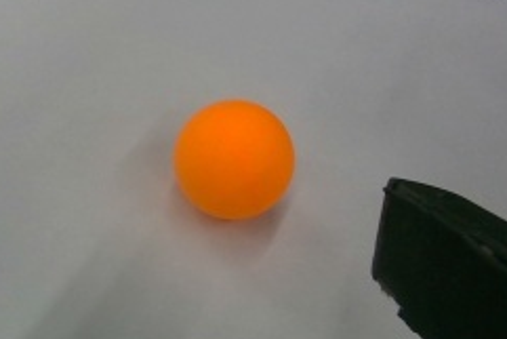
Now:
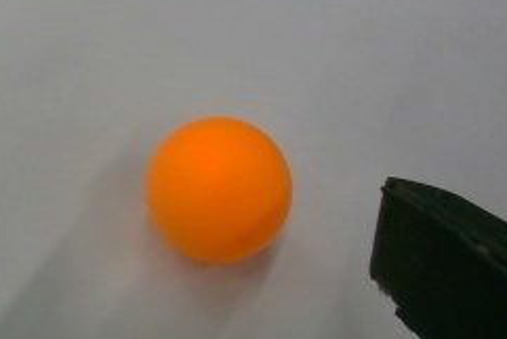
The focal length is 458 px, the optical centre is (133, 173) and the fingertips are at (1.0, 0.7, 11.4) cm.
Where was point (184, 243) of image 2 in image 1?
[204, 203]
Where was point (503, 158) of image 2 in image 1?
[487, 146]
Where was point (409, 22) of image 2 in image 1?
[404, 25]
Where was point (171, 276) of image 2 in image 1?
[193, 234]
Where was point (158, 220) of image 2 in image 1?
[184, 184]
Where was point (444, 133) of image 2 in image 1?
[434, 122]
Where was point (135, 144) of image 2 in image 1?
[160, 129]
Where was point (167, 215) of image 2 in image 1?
[191, 181]
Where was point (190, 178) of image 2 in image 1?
[211, 149]
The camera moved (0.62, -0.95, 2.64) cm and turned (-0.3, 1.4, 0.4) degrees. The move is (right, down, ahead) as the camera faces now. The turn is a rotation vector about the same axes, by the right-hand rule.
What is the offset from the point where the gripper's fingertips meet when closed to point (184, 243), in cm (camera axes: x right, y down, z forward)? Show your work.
Same point in image 1: (204, 203)
Lens distortion: small
With the camera's turn undone = (204, 203) rotated by (0.3, -1.4, -0.4) degrees = (193, 200)
Parallax in y = 200 - 243 = -43 px
Pixels from centre = 200 - 173 = 27 px
Depth = (focal length · move down - pixels from centre · move ahead) / parallax = (458 · (-0.95) - 27 · 2.64) / (-43) = (-435.1 - 71.28) / (-43) = -506.38 / (-43) = 11.8 cm
Right of the camera = (x - centre x) · depth / focal length = (184 - 133) · 11.8 / 458 = 1.3 cm
Down from the camera = (y - centre y) · depth / focal length = (243 - 173) · 11.8 / 458 = 1.8 cm
Offset = (right, down, depth) - fingertips = (1.3, 1.8, 11.8) - (1.0, 0.7, 11.4) = (0.3, 1.1, 0.4) cm
Would closing now pinch that exact spot? maybe
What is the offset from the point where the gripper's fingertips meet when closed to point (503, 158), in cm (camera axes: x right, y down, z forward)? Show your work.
Same point in image 1: (487, 146)
Lens distortion: small
With the camera's turn undone = (487, 146) rotated by (0.3, -1.4, -0.4) degrees = (469, 142)
Parallax in x = 469 - 503 = -34 px
Pixels from centre = 469 - 133 = 336 px
Depth = (focal length · move right - pixels from centre · move ahead) / parallax = (458 · 0.62 - 336 · 2.64) / (-34) = (283.96 - 887.04) / (-34) = -603.08 / (-34) = 17.7 cm
Right of the camera ≈ 14.5 cm
Down from the camera ≈ -0.5 cm
Offset = (right, down, depth) - fingertips = (14.5, -0.5, 17.7) - (1.0, 0.7, 11.4) = (13.5, -1.2, 6.3) cm
Would closing now pinch that exact spot? no
